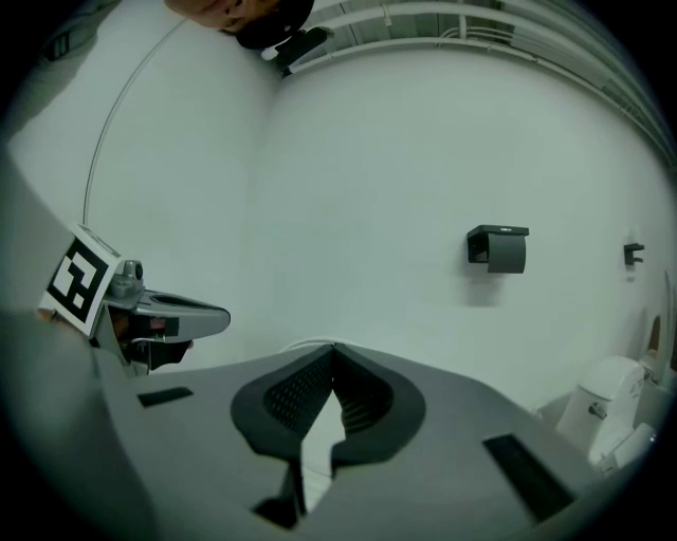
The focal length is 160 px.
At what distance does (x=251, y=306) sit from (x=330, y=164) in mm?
812

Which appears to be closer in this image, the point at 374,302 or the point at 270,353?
the point at 374,302

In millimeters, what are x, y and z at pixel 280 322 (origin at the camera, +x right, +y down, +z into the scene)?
(-264, 260, 695)

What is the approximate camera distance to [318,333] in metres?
0.620

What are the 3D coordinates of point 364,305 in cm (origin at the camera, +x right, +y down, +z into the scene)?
(9.7, 14.1, 56.0)

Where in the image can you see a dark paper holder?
(498, 247)

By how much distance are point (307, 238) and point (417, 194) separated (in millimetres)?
464

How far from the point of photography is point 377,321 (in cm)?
53.9

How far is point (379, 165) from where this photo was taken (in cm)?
56.3

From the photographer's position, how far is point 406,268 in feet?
1.685

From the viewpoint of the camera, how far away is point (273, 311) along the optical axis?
71.4 centimetres

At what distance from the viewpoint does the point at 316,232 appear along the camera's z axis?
64.8cm

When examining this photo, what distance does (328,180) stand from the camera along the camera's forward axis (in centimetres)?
64.3

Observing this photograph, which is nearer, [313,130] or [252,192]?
[313,130]

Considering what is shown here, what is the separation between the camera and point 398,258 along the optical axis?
20.70 inches

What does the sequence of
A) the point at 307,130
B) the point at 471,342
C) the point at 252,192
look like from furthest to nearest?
the point at 252,192 > the point at 307,130 > the point at 471,342

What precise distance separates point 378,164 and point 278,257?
591 millimetres

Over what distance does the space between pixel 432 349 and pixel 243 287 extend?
0.923m
